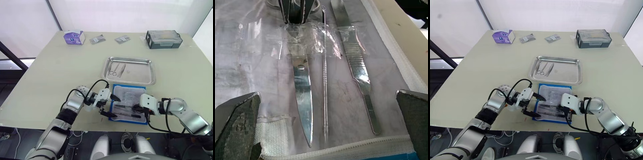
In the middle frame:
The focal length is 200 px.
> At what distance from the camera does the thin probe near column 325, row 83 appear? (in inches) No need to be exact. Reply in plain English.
The estimated depth of the thin probe near column 325, row 83 from the camera is 4 inches.
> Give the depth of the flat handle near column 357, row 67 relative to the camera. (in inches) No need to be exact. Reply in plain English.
The flat handle near column 357, row 67 sits 5 inches from the camera.
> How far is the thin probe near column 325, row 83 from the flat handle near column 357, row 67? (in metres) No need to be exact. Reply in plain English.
The vector from the thin probe near column 325, row 83 to the flat handle near column 357, row 67 has a length of 0.02 metres.
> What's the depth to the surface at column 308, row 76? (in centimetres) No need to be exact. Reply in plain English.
The depth of the surface at column 308, row 76 is 11 centimetres.
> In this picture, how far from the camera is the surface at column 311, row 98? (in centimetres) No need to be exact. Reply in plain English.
Seen from the camera, the surface at column 311, row 98 lies at a depth of 10 centimetres.
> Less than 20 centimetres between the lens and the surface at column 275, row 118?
Yes.
